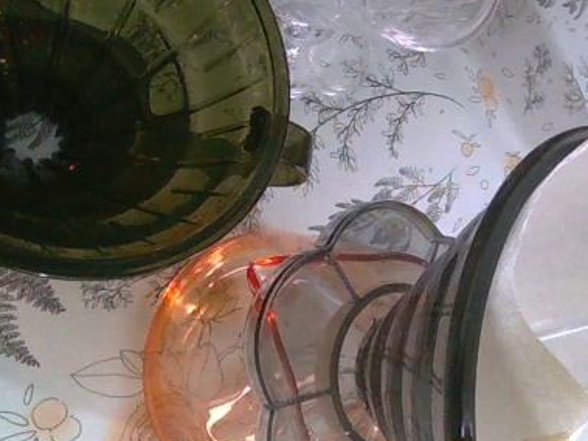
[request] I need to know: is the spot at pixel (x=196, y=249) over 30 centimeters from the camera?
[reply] no
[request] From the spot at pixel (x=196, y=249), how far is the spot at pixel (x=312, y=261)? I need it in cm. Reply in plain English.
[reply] About 3.0 centimeters apart.
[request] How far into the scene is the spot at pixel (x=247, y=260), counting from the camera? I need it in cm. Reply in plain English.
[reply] Close to 25.0 centimeters.
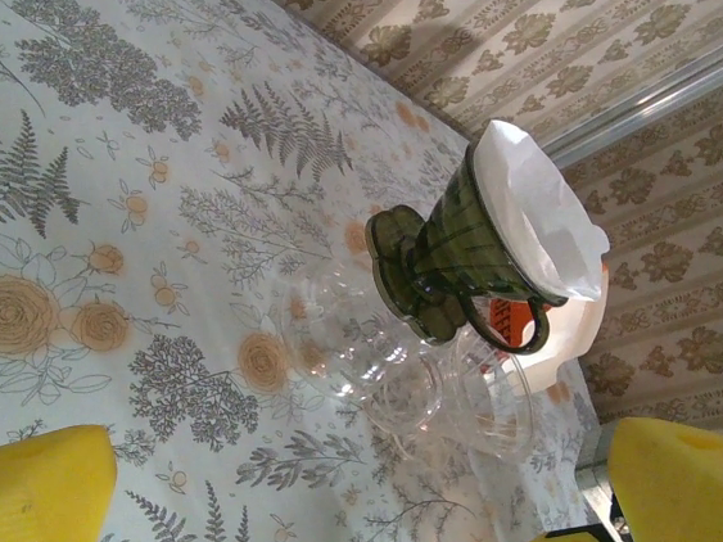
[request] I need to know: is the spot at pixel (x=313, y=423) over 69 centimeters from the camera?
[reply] no
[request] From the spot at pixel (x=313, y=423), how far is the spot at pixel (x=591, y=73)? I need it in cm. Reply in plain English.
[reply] About 70.4 centimeters apart.
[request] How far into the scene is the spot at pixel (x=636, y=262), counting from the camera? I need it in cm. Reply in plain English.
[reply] Close to 80.9 centimeters.
